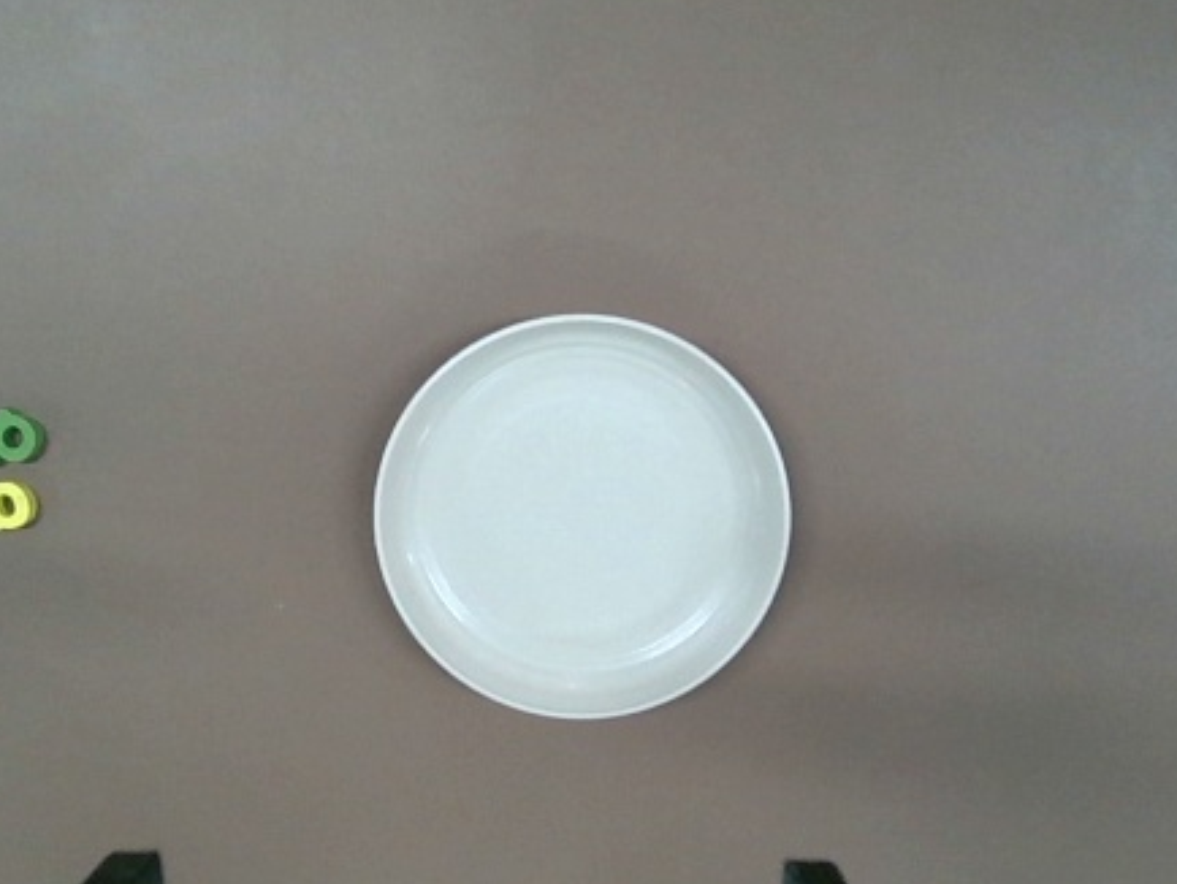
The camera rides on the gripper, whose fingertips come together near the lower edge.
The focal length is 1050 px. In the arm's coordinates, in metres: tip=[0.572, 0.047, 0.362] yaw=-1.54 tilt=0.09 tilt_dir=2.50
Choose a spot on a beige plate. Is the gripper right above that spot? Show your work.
Beige plate: pixel (579, 516)
Going straight down, the gripper lands at: (562, 486)
Gap right in the picture ≈ 0.008 m
Gap up in the picture ≈ -0.015 m
Picture right, in the arm's axes = (cos(yaw), sin(yaw)) = (cos(-1.54), sin(-1.54)) = (0.031, -1.000)
Picture up, in the arm's axes = (-sin(yaw), cos(yaw)) = (1.000, 0.031)
Move = gap right × picture right + gap up × picture up = 0.008 × (0.031, -1.000) + (-0.015) × (1.000, 0.031) = (-0.015, -0.008) m
New position = tip + move = (0.572, 0.047) + (-0.015, -0.008) = (0.557, 0.039) m
Distance to move = √((-0.015)² + (-0.008)²) = 0.017 m
Lined up (within 0.02 m)? 0.017 < 0.02, so yes
